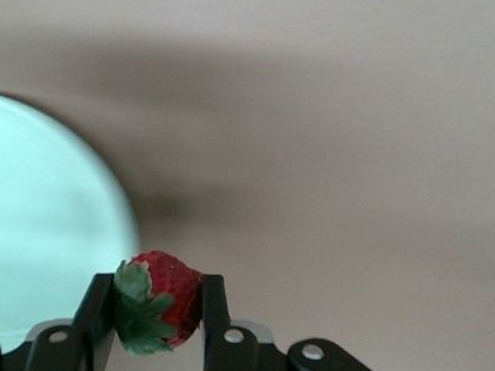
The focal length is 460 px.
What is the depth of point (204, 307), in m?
0.137
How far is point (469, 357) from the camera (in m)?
0.321
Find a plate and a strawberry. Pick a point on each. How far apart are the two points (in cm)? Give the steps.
Plate: pixel (8, 206), depth ≈ 28.3 cm
Strawberry: pixel (159, 290), depth ≈ 14.1 cm
Offset in the image plane ≈ 10.2 cm
Depth offset = 28.3 - 14.1 = 14.2 cm
Total distance = √(offset in the image plane² + depth offset²) = √(10.2² + 14.2²) = 17.5 cm
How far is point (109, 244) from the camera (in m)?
0.274
